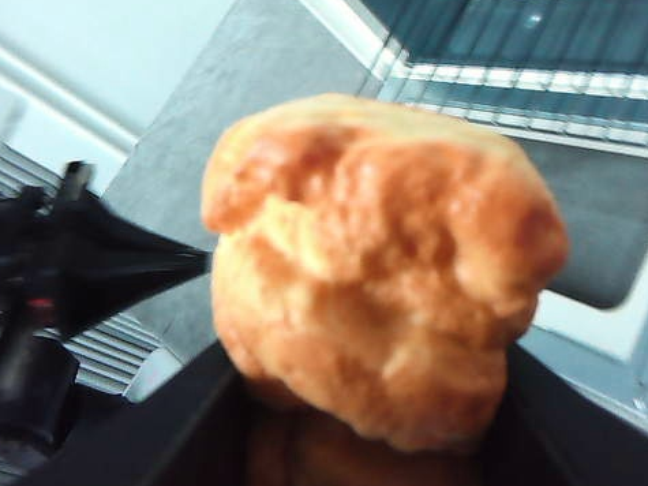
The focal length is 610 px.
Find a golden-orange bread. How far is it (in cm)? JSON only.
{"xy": [393, 240], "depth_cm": 7.5}
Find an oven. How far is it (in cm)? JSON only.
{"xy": [587, 8], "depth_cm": 43.1}
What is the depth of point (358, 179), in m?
0.076
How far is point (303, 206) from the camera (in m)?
0.077
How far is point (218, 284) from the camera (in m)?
0.084
